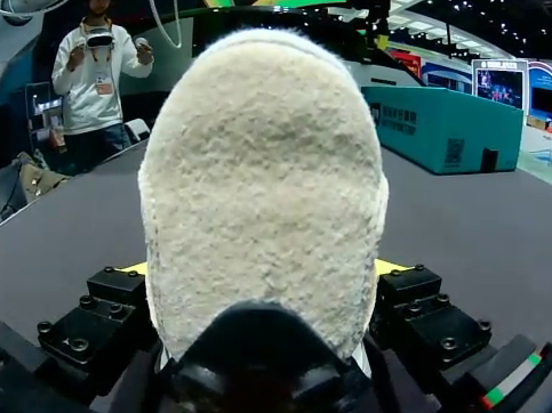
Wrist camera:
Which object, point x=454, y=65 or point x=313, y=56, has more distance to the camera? Point x=454, y=65
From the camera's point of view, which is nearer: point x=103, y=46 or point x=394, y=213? Point x=394, y=213
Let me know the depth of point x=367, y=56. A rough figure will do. 86 inches
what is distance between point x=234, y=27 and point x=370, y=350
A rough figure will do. 109 inches
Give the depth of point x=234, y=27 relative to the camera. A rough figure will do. 79 inches
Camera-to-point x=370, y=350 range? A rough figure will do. 3 inches
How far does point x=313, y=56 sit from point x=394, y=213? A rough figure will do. 8 inches
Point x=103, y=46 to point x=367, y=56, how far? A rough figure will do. 100 inches
